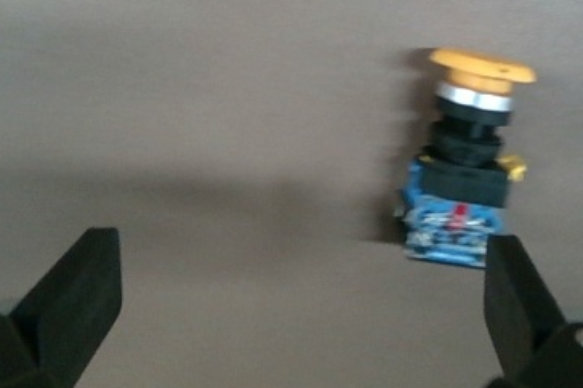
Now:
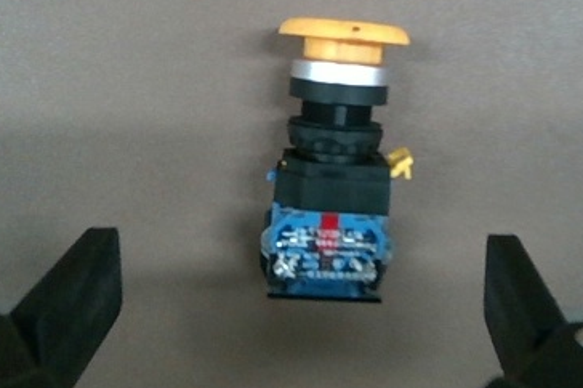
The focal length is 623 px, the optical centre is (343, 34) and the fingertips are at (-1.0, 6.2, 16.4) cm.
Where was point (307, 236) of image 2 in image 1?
[443, 218]
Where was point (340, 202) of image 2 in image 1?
[469, 196]
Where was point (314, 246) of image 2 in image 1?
[447, 225]
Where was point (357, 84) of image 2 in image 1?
[491, 109]
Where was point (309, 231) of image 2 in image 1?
[445, 215]
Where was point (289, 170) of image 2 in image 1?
[433, 168]
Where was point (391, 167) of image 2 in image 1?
[508, 172]
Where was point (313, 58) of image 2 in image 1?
[456, 84]
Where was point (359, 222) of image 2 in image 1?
[482, 211]
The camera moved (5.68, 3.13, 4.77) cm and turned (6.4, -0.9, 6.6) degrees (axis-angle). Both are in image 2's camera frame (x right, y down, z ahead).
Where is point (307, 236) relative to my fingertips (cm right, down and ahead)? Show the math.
In image 1: (443, 218)
Lens distortion: small
With the camera's turn undone = (443, 218) rotated by (-6.4, 0.9, -6.6) degrees = (483, 283)
Parallax in x = 483 - 307 = 176 px
Pixels from centre = 483 - 343 = 140 px
Depth = (focal length * move right - pixels from centre * move ahead) / parallax = (623 * 5.68 - 140 * 4.77) / 176 = (3538.64 - 667.8) / 176 = 2870.84 / 176 = 16.3 cm
Right of the camera = (x - centre x) * depth / focal length = (307 - 343) * 16.3 / 623 = -0.9 cm
Down from the camera = (y - centre y) * depth / focal length = (236 - 34) * 16.3 / 623 = 5.3 cm
From the fingertips = (right, down, depth) - fingertips = (-0.9, 5.3, 16.3) - (-1.0, 6.2, 16.4) = (0.1, -0.9, -0.1) cm
Would closing now pinch that exact spot? yes
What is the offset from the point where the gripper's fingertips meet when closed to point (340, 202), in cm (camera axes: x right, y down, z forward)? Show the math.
In image 1: (469, 196)
Lens distortion: small
With the camera's turn undone = (469, 196) rotated by (-6.4, 0.9, -6.6) degrees = (506, 256)
Parallax in x = 506 - 340 = 166 px
Pixels from centre = 506 - 343 = 163 px
Depth = (focal length * move right - pixels from centre * move ahead) / parallax = (623 * 5.68 - 163 * 4.77) / 166 = (3538.64 - 777.51) / 166 = 2761.13 / 166 = 16.6 cm
Right of the camera = (x - centre x) * depth / focal length = (340 - 343) * 16.6 / 623 = -0.1 cm
Down from the camera = (y - centre y) * depth / focal length = (202 - 34) * 16.6 / 623 = 4.5 cm
From the fingertips = (right, down, depth) - fingertips = (-0.1, 4.5, 16.6) - (-1.0, 6.2, 16.4) = (0.9, -1.7, 0.2) cm
Would closing now pinch that exact spot? maybe
